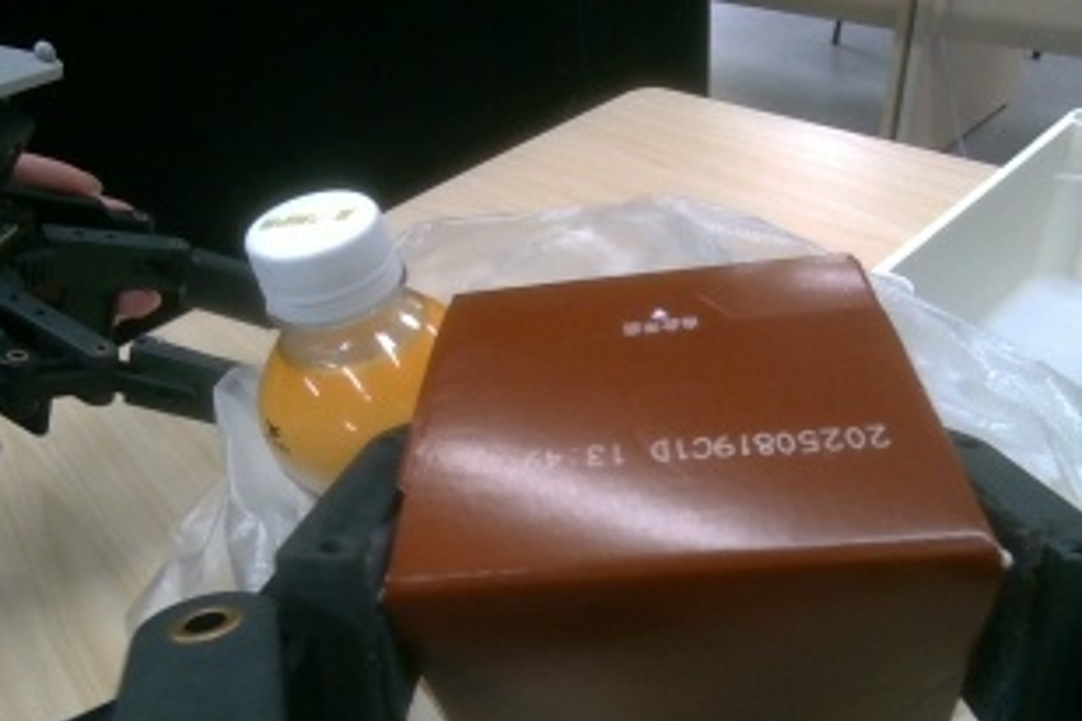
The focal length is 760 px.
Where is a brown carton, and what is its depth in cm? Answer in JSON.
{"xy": [691, 582], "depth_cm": 6.8}
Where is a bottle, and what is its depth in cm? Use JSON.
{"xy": [358, 323], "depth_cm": 17.1}
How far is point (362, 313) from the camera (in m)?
0.171
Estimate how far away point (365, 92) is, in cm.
127.5
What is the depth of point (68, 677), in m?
0.285
